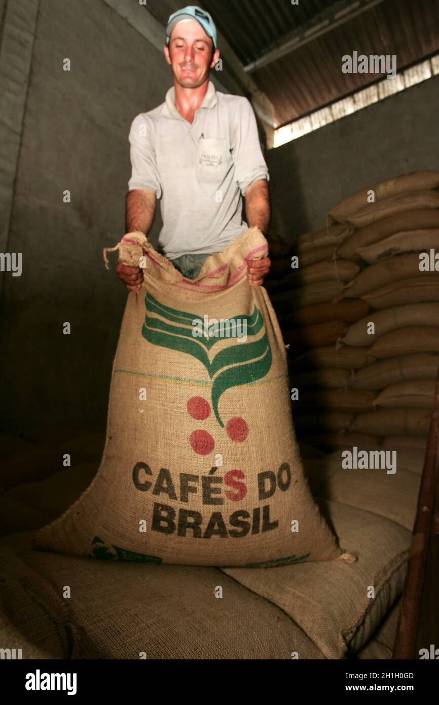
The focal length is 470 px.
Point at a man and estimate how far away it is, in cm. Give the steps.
Position in the image: (196, 160)
Edge pixels: (192, 5), (196, 274)
Span in pixels = √((196 - 192)² + (274 - 5)²) = 269 px
Physical span ≈ 97.8 cm
Distance from the camera = focal length · physical span / span in pixels = 470 · 97.8 / 269 = 170.9 cm
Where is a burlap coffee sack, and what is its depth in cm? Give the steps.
Position in the image: (196, 428)
Edge pixels: (193, 563), (211, 256)
Span in pixels = √((211 - 193)² + (563 - 256)²) = 308 px
Physical span ≈ 80.0 cm
Distance from the camera = focal length · physical span / span in pixels = 470 · 80.0 / 308 = 122.1 cm
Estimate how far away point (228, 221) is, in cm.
171.4
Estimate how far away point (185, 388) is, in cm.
121.8
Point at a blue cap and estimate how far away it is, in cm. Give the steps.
Position in the image: (192, 15)
Edge pixels: (169, 17), (214, 25)
Span in pixels = √((214 - 169)² + (25 - 17)²) = 46 px
Physical span ≈ 16.2 cm
Distance from the camera = focal length · physical span / span in pixels = 470 · 16.2 / 46 = 165.5 cm
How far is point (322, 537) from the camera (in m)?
1.275
